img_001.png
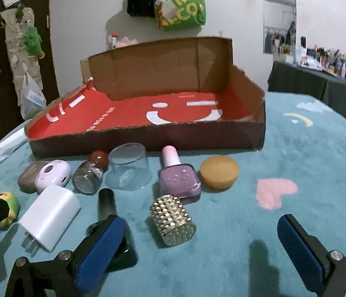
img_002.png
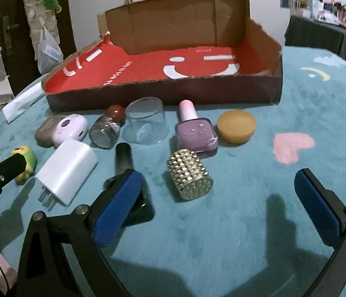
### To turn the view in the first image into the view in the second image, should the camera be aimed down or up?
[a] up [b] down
b

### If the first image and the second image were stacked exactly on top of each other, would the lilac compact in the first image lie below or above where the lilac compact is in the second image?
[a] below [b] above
a

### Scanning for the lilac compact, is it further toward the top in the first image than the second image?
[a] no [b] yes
a

